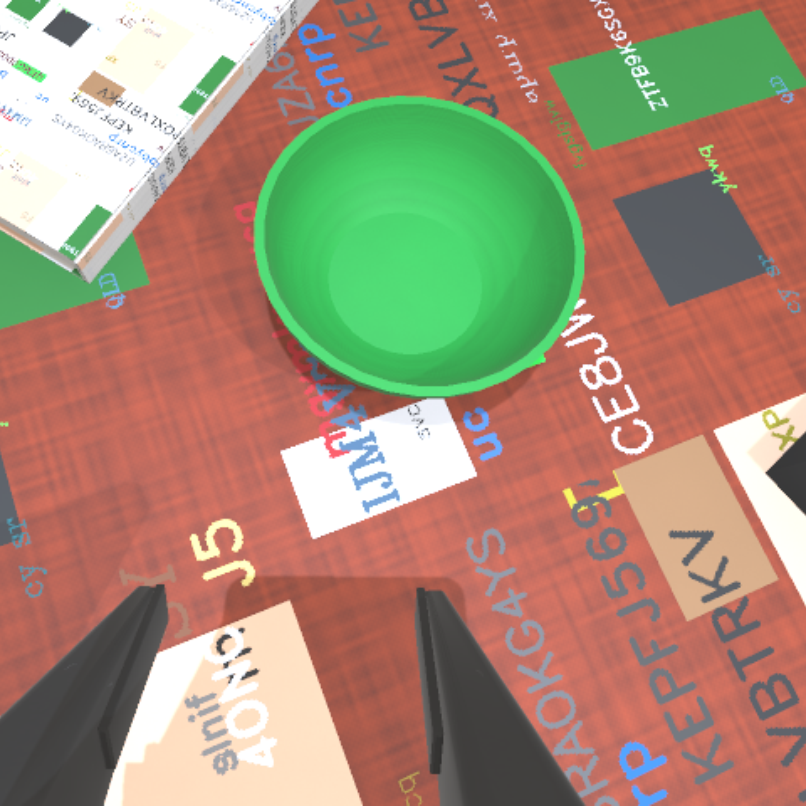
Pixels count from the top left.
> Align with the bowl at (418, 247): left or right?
right
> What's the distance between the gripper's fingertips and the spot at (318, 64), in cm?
22.2
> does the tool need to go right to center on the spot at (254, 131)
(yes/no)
no
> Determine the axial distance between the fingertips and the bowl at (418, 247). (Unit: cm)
15.5
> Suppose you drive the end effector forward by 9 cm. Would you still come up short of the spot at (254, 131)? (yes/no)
yes
